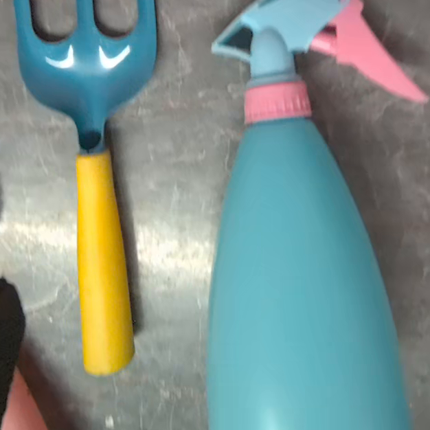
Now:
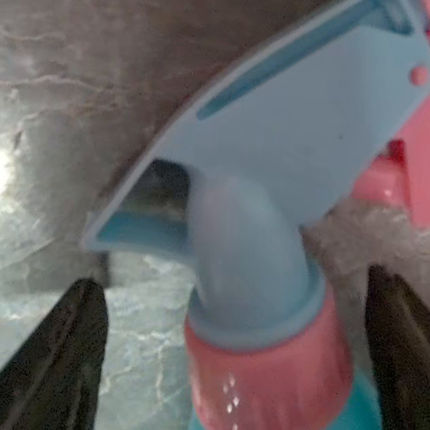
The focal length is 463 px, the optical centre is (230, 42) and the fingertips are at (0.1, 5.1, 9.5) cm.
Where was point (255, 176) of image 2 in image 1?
[275, 30]
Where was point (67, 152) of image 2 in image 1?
[204, 31]
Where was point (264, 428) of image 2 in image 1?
[266, 117]
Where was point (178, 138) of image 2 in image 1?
[248, 14]
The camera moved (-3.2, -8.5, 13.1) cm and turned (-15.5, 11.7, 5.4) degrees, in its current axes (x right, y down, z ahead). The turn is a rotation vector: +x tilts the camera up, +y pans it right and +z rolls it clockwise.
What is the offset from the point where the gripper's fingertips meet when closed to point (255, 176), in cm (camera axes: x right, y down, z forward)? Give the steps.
Same point in image 1: (275, 30)
Lens distortion: small
With the camera's turn undone = (275, 30) rotated by (15.5, -11.7, -5.4) degrees = (172, -100)
Disparity in y = -100 - 176 = -276 px
Pixels from centre = -100 - 42 = -142 px
Depth = (focal length · move down - pixels from centre · move ahead) / disparity = (463 · (-8.5) - (-142) · 13.1) / (-276) = (-3935.5 - (-1860.2)) / (-276) = -2075.3 / (-276) = 7.5 cm
Right of the camera ≈ 0.4 cm
Down from the camera ≈ 2.0 cm
From the fingertips = (right, down, depth) - fingertips = (0.4, 2.0, 7.5) - (0.1, 5.1, 9.5) = (0.3, -3.1, -2.0) cm
Is that point where the fingertips would close? no
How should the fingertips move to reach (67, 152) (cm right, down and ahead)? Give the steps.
Same point in image 1: (204, 31)
Lens distortion: small
With the camera's turn undone = (204, 31) rotated by (15.5, -11.7, -5.4) degrees = (96, -94)
Disparity in y = -94 - 152 = -246 px
Pixels from centre = -94 - 42 = -136 px
Depth = (focal length · move down - pixels from centre · move ahead) / disparity = (463 · (-8.5) - (-136) · 13.1) / (-246) = (-3935.5 - (-1781.6)) / (-246) = -2153.9 / (-246) = 8.8 cm
Right of the camera ≈ -3.1 cm
Down from the camera ≈ 1.9 cm
From the fingertips = (right, down, depth) - fingertips = (-3.1, 1.9, 8.8) - (0.1, 5.1, 9.5) = (-3.2, -3.2, -0.7) cm
Is that point where the fingertips would close? no
